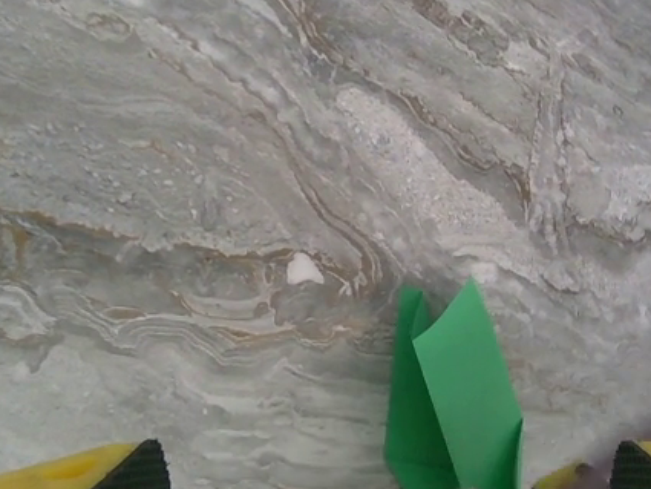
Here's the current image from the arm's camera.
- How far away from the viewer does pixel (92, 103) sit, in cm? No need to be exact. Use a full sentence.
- Along the camera's viewing axis, pixel (92, 103) is 30 cm out.
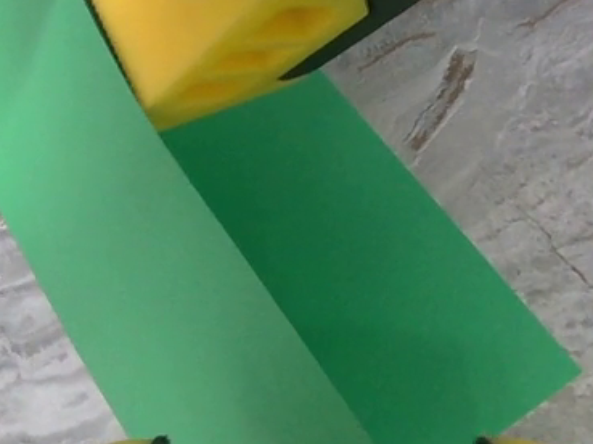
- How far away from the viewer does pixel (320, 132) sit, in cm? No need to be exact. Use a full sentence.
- Along the camera's viewing axis, pixel (320, 132) is 15 cm out.
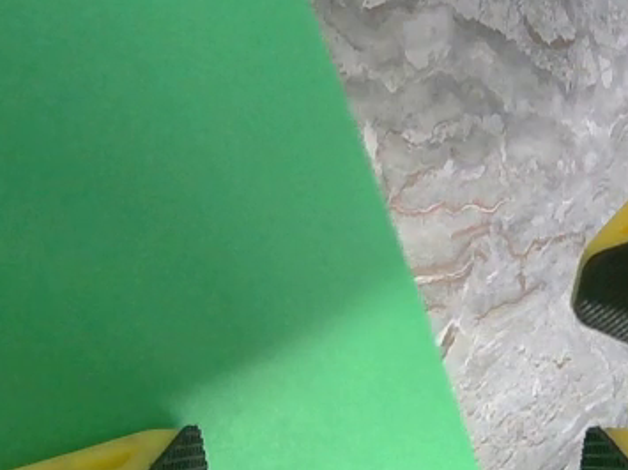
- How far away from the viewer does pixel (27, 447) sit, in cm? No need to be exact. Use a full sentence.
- Along the camera's viewing axis, pixel (27, 447) is 9 cm out.
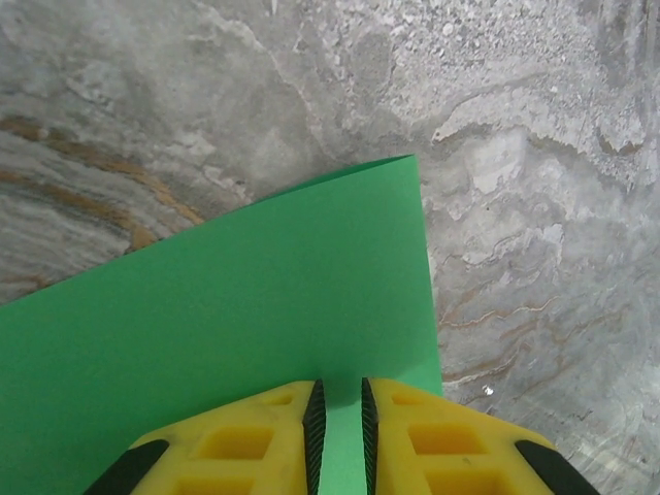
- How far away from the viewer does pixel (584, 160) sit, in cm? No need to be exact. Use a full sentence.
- Along the camera's viewing axis, pixel (584, 160) is 14 cm out.
